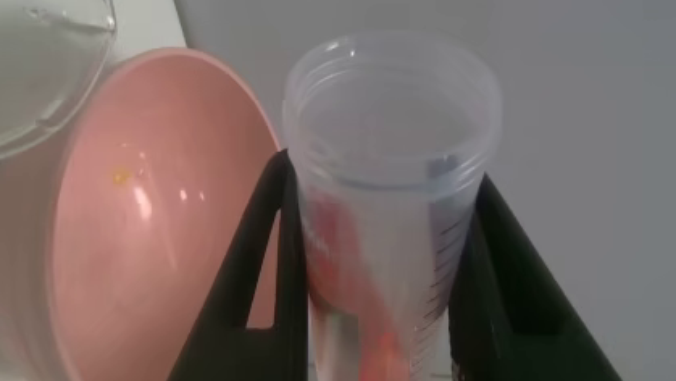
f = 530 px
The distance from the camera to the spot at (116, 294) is 0.23 metres.
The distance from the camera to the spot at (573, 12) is 0.24 metres.
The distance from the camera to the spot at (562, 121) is 0.27 metres.
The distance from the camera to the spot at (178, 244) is 0.25 metres.
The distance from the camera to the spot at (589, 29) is 0.25 metres.
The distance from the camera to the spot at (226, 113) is 0.24 metres.
